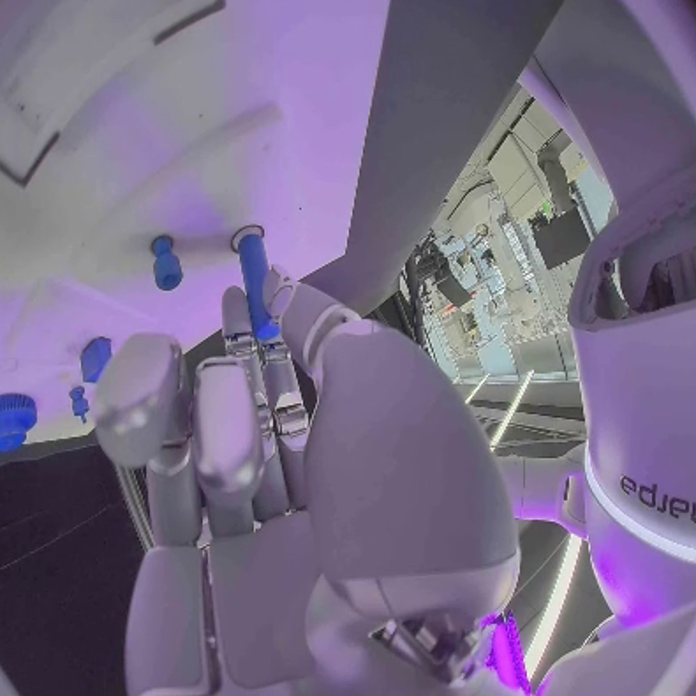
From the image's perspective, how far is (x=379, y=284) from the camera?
46.4 centimetres

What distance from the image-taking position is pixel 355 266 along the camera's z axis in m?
0.304

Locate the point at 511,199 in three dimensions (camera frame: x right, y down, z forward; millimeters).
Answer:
(1488, -1086, 1736)

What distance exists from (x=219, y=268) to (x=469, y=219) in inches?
108.99

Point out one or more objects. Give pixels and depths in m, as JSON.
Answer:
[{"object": "blue pin", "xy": [254, 282], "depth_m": 0.127}]

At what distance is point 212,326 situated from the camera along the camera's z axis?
0.204 meters

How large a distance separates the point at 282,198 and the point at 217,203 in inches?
1.61

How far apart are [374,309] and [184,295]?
583 mm

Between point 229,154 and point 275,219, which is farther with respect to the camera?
point 275,219

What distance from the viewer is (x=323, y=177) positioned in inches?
5.29

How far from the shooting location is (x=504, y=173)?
165.4 centimetres

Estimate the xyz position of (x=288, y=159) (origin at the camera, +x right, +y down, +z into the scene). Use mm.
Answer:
(-29, -78, 106)

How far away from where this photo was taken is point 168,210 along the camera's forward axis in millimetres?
81

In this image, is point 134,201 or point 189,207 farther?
point 189,207

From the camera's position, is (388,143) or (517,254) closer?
(388,143)

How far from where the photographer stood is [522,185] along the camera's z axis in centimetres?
155.2

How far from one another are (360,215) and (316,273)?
0.251ft

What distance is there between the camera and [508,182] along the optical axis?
1.670 meters
